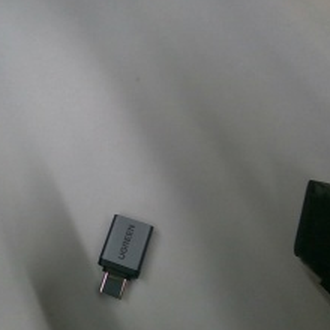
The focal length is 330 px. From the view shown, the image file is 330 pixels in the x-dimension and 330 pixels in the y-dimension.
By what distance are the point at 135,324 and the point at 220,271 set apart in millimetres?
35

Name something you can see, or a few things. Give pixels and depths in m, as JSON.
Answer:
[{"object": "small grey USB adapter", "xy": [125, 254], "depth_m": 0.110}]

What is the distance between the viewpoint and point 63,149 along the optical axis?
129 mm

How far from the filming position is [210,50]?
0.154 m

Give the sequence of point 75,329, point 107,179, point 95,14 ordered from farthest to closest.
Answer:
point 95,14 → point 107,179 → point 75,329

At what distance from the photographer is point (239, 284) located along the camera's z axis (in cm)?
11.7

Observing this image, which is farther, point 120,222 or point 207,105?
point 207,105

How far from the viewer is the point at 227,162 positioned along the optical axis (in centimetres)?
13.4

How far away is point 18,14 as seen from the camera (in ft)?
0.507

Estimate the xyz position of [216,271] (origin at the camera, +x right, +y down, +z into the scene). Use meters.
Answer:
(0.017, 0.037, 0.118)

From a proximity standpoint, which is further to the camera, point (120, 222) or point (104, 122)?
point (104, 122)

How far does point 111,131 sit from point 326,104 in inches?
3.51

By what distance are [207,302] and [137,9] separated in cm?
13.4

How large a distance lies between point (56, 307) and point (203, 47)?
0.126m

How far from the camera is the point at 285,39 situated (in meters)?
0.160

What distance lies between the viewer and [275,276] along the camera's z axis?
12.0 cm

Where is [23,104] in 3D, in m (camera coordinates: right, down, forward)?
(-0.062, -0.027, 0.135)

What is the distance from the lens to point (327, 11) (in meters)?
0.168
